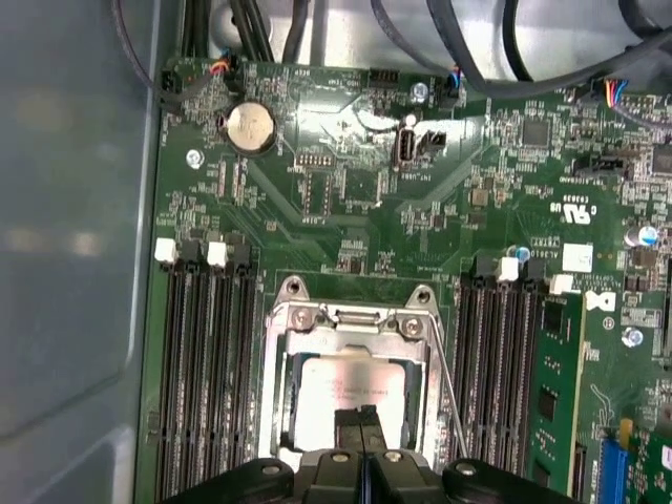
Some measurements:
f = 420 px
the point at <590, 197> distance from viewpoint - 7.1 inches
depth to the point at <667, 255> - 7.1 inches
point-to-point distance the point at <104, 160>–the point at <590, 197> - 7.7 inches
the point at <381, 246> range from camera - 7.1 inches
camera range gap the point at <511, 254> over the point at <104, 160> - 1.4 inches
